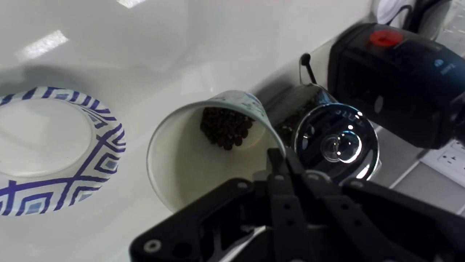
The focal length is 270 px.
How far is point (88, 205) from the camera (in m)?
0.367
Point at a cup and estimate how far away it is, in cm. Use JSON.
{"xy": [191, 165], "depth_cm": 20.5}
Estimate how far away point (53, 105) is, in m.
0.266
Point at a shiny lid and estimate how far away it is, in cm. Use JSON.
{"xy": [336, 138], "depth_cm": 36.6}
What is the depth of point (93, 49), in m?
0.264
